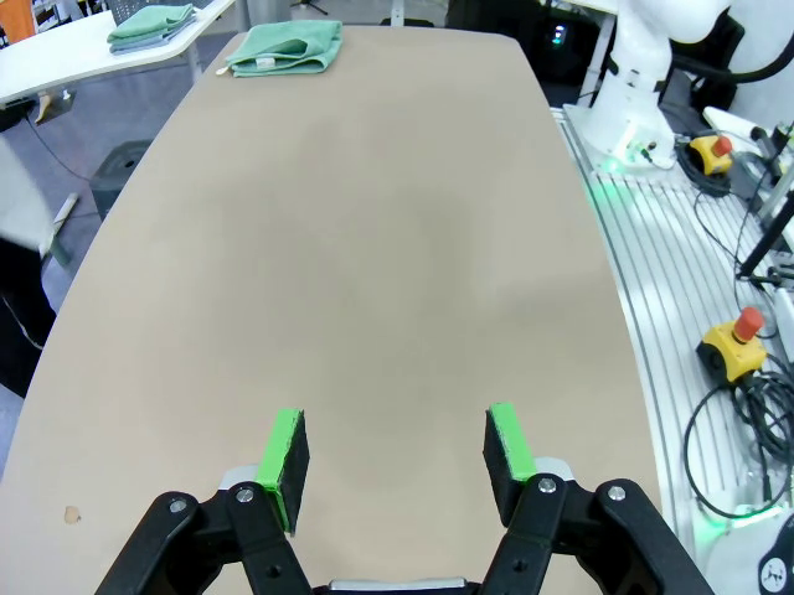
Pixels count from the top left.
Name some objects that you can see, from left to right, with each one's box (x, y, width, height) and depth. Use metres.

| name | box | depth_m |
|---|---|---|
| dark gray box | [89, 140, 62, 79] | 1.223 |
| green cloth | [107, 4, 87, 39] | 0.785 |
| green cloth | [226, 20, 116, 57] | 0.670 |

